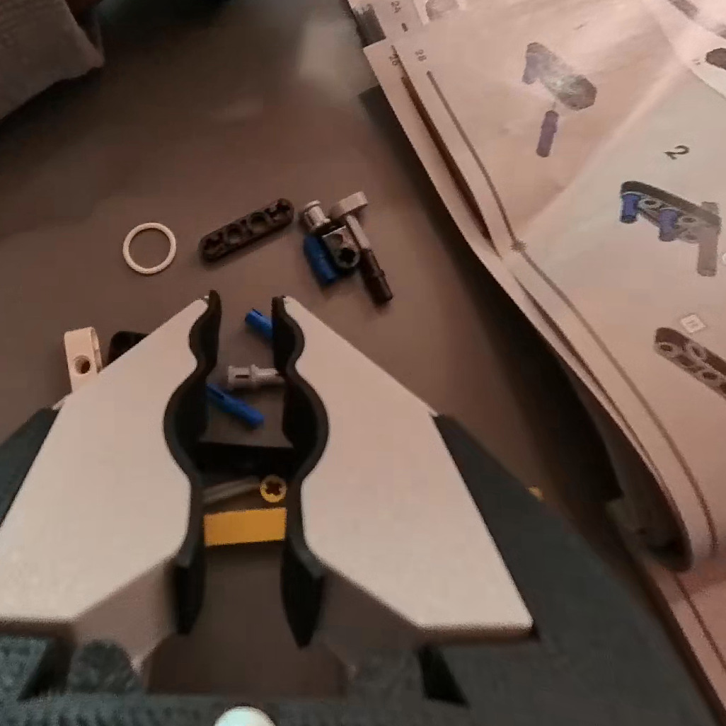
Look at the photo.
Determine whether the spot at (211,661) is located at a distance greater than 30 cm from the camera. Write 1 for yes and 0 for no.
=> 0
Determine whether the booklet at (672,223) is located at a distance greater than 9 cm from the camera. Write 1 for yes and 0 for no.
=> 1
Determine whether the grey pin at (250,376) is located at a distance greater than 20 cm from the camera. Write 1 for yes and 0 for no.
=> 0
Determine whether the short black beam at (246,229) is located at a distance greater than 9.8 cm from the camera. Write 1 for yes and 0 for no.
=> 1
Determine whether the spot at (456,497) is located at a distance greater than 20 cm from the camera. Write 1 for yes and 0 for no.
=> 0
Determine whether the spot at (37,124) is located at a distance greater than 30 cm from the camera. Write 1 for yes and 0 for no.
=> 0
